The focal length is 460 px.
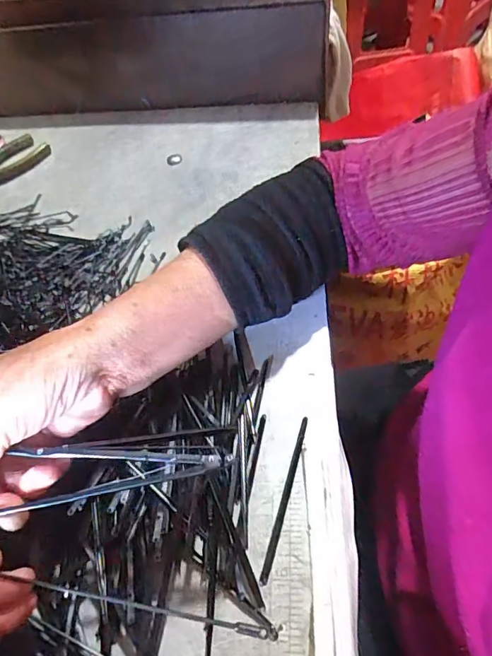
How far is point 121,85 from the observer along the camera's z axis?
1.774 feet

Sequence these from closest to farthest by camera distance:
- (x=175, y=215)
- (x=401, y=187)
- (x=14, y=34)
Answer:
(x=401, y=187), (x=175, y=215), (x=14, y=34)

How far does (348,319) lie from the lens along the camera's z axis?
0.663 meters

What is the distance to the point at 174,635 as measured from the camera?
0.238 meters

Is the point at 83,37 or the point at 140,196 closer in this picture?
the point at 140,196

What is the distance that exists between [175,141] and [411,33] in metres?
2.181

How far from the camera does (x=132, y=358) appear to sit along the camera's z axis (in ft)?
0.844

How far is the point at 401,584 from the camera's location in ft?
0.970

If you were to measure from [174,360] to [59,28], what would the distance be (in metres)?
0.432

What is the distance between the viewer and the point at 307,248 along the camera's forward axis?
0.299m

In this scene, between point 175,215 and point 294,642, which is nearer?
point 294,642

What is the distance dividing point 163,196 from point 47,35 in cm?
23.7

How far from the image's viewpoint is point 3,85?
1.756 feet

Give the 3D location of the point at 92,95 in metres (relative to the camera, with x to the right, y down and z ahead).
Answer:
(-0.183, -0.277, 0.545)

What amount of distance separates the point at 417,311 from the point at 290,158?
30.1 cm

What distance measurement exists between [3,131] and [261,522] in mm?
525

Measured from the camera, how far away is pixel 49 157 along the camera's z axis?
50.1 centimetres

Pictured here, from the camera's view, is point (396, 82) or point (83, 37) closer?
point (83, 37)

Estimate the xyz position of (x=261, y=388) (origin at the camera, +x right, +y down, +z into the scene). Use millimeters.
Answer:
(11, 42, 317)

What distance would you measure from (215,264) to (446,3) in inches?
102.69

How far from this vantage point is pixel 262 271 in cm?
28.9

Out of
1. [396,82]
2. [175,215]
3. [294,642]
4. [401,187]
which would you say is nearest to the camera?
[294,642]

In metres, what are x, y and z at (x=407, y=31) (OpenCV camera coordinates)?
(0.748, -1.374, 2.123)
